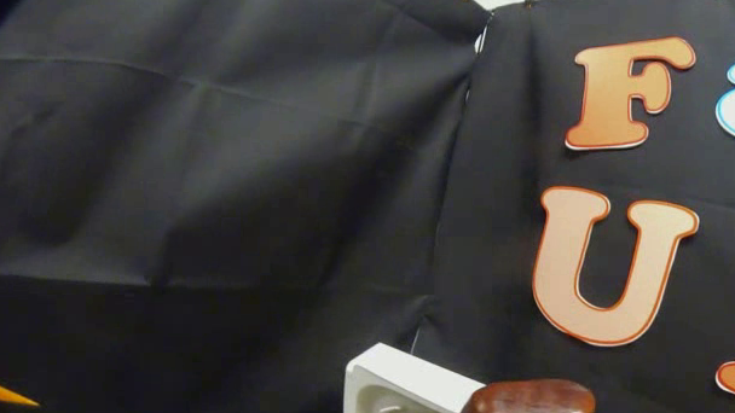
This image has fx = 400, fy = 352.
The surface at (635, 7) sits 71.3 cm from the camera.
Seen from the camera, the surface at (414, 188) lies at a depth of 98.9 cm.
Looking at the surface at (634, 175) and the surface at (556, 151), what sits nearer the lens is the surface at (634, 175).
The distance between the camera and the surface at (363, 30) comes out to 89.8 cm.
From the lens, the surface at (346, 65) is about 87.5 cm away.
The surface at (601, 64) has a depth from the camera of 76.5 cm.
